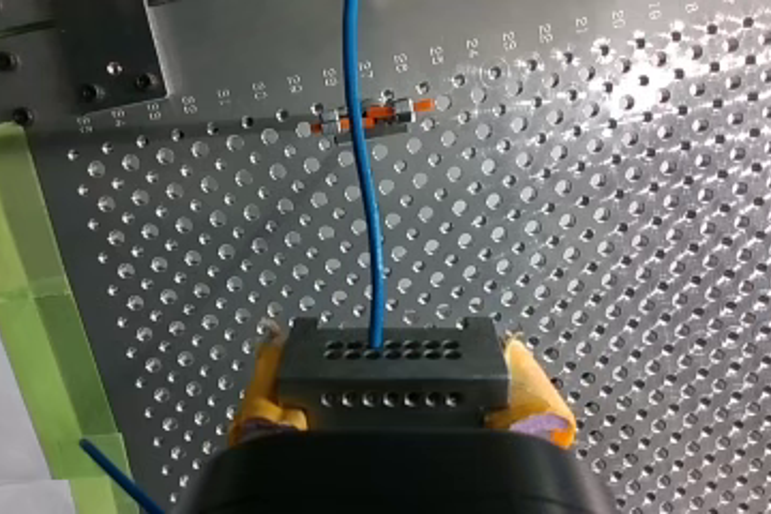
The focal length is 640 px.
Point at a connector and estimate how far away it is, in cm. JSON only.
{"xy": [390, 363], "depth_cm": 11.9}
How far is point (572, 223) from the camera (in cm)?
38.0
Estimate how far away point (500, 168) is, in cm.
37.0
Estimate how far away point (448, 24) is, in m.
0.352
